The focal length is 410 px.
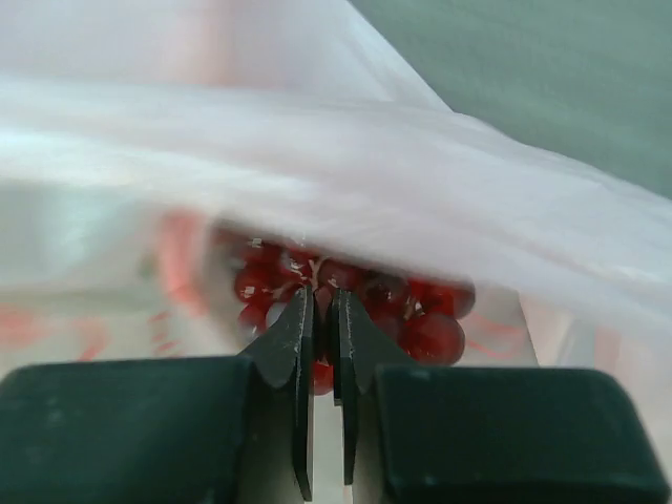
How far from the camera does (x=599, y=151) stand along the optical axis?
28.1cm

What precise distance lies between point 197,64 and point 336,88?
9.2 cm

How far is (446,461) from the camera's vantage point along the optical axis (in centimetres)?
3.2

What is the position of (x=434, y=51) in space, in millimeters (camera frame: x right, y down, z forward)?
(64, -132, 271)

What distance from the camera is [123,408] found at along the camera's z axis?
3.6 centimetres

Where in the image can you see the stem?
(315,273)

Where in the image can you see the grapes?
(415,309)

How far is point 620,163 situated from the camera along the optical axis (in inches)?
11.11

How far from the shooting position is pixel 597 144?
280 mm

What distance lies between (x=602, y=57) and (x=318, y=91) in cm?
19.3

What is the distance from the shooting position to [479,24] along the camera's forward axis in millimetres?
270

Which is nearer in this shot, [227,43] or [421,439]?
[421,439]

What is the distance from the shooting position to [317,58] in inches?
10.61

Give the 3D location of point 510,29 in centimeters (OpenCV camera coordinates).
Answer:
(11.5, -14.8, 27.1)

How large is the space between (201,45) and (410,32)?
137mm

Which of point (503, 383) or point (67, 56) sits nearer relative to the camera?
point (503, 383)

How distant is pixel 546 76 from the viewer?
27.5 cm
